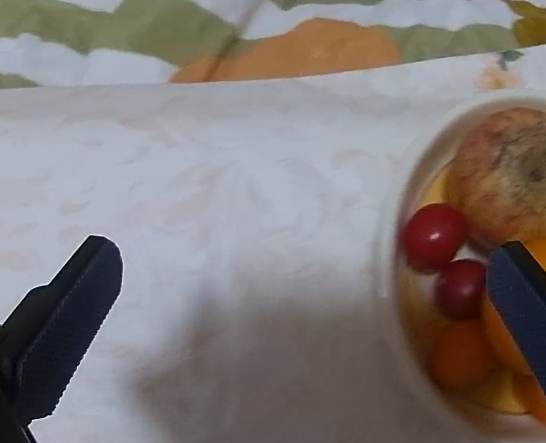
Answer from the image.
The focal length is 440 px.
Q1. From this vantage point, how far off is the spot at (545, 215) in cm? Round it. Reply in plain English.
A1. 16 cm.

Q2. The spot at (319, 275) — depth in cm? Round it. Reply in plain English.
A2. Looks like 21 cm.

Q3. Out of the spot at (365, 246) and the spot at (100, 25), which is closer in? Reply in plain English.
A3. The spot at (365, 246), I think.

